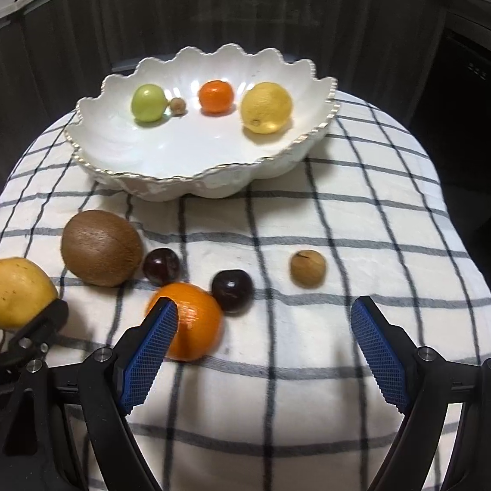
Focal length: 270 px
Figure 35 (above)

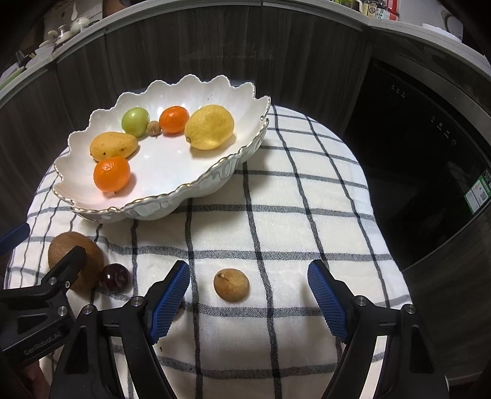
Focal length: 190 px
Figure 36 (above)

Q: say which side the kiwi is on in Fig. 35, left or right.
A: Left.
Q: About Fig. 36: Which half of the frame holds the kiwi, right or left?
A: Left.
